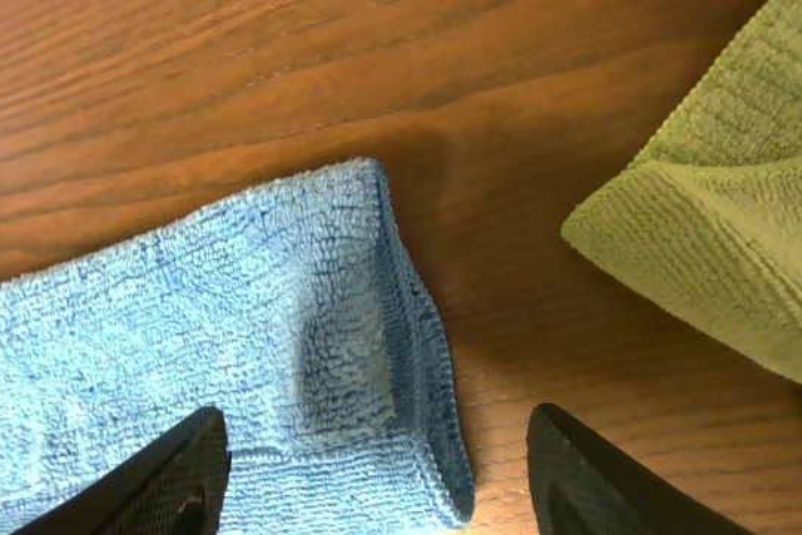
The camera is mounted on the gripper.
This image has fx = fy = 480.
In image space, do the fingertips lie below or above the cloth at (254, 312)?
Below.
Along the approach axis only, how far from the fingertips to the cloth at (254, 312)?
About 4.9 centimetres.
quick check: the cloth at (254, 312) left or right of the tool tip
Left.
